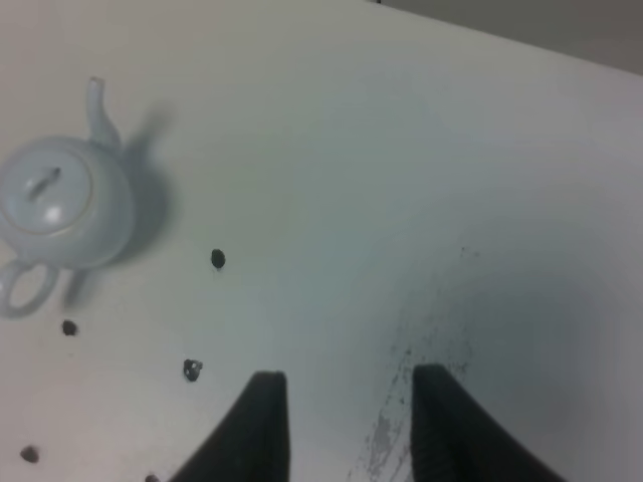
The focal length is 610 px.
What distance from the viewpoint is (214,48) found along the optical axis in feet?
1.362

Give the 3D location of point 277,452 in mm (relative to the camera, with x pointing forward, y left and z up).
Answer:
(118, 9, -40)

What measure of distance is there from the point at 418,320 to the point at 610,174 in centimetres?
16.1

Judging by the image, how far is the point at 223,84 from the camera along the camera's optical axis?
0.410m

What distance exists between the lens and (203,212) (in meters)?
0.391

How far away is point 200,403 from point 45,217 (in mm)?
140

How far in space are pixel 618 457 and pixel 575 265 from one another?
11.7 centimetres

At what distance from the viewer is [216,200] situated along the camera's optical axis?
0.393 meters

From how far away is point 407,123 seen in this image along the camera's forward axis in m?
0.408

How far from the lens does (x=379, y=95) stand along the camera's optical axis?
412mm

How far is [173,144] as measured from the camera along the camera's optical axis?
40.0cm

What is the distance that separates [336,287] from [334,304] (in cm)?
1.1

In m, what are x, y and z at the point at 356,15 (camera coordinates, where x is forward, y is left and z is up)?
(0.423, -0.022, 0.156)

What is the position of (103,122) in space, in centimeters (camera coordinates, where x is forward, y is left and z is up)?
(34.5, 12.3, 6.8)

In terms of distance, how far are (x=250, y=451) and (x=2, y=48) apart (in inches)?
16.07

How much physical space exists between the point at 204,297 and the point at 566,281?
8.93 inches

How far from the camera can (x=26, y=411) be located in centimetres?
36.2

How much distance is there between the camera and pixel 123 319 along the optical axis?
375mm
